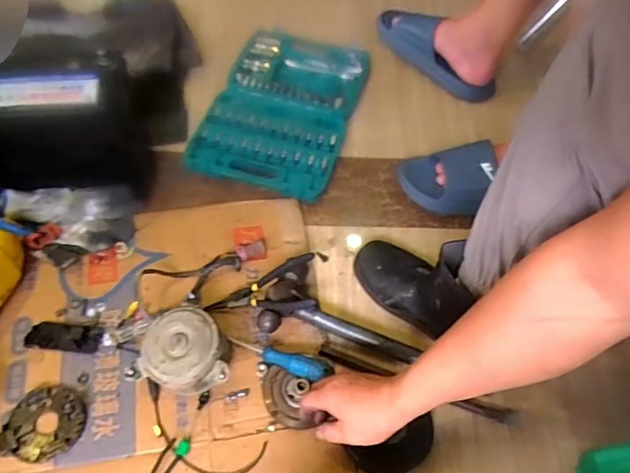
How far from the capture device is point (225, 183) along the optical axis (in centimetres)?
89.2

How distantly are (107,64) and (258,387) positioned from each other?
1.615ft

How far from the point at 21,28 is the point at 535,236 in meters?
1.06

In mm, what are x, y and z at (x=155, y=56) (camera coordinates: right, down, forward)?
(-318, -358, 1012)

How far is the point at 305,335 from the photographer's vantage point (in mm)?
723

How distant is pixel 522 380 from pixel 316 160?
55.6 cm

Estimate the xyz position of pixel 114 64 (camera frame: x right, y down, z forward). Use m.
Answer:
(-0.284, -0.244, 0.720)

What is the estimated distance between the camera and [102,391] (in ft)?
2.18

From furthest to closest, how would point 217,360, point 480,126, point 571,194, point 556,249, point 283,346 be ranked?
point 480,126
point 283,346
point 217,360
point 571,194
point 556,249

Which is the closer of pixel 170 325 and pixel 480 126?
pixel 170 325

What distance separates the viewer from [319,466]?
0.63m

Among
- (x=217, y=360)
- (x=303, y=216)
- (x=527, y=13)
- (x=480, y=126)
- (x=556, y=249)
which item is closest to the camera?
(x=556, y=249)

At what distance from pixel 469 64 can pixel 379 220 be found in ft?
1.23

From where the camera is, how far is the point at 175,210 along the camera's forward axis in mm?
838

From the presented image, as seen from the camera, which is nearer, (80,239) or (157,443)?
(157,443)

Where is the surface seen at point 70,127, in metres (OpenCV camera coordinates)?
(-0.353, -0.156, 0.729)

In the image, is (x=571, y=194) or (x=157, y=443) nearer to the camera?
(x=571, y=194)

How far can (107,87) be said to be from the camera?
0.71 meters

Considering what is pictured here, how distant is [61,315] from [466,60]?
830 millimetres

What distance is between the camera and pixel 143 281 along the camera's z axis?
2.431 feet

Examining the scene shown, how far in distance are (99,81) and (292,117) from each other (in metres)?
0.38

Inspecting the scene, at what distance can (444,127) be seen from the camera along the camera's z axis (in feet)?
3.91

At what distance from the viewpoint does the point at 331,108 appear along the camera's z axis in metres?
1.02
